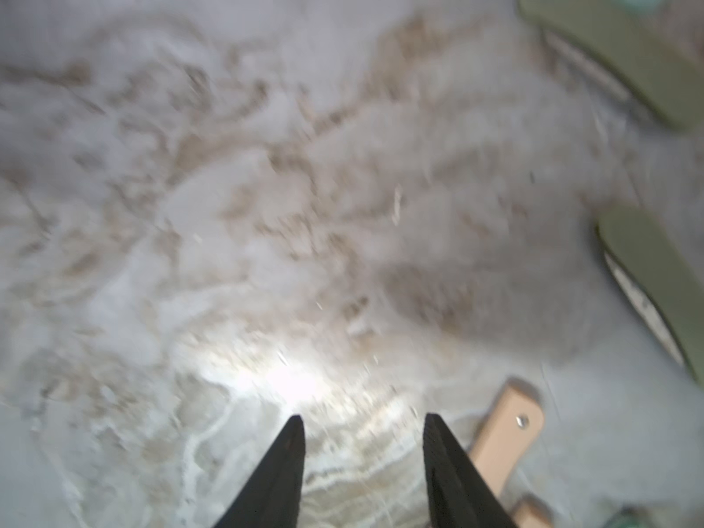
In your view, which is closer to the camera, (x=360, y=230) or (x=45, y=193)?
(x=360, y=230)

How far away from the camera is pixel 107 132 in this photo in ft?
0.556

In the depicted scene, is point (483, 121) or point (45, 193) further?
point (45, 193)

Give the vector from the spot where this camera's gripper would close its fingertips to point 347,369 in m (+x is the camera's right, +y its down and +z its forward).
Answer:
(-0.007, 0.003, 0.065)

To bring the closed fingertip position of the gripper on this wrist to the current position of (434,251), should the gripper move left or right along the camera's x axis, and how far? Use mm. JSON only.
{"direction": "right", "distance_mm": 38}

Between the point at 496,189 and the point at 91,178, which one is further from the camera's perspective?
the point at 91,178

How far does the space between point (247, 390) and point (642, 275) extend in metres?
0.205

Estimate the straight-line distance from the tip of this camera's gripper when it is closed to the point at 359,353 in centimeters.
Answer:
6.4

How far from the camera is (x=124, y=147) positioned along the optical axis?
0.169 meters

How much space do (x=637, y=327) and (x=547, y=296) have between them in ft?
0.149

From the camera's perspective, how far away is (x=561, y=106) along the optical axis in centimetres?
13.8

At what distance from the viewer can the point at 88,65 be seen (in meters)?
0.168

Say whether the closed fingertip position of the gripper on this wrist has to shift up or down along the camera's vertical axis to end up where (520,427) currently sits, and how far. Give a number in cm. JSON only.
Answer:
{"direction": "down", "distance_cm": 2.5}

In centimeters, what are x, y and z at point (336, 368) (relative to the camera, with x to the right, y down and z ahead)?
(-0.8, 5.2, 16.2)

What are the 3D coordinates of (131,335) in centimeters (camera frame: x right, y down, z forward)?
(-12.6, 3.8, 17.6)

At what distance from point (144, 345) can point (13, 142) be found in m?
0.131

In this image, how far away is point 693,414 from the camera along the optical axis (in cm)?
14.0

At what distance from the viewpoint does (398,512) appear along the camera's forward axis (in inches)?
6.41

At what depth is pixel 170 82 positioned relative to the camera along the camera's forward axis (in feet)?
0.534

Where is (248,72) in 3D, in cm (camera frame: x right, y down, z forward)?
(-5.3, -9.3, 15.7)

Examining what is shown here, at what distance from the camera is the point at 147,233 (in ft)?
0.560

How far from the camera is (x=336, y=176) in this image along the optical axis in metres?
0.154

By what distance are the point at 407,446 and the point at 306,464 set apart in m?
0.057

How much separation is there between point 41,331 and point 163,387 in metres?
0.081

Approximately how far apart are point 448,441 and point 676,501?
0.166 m
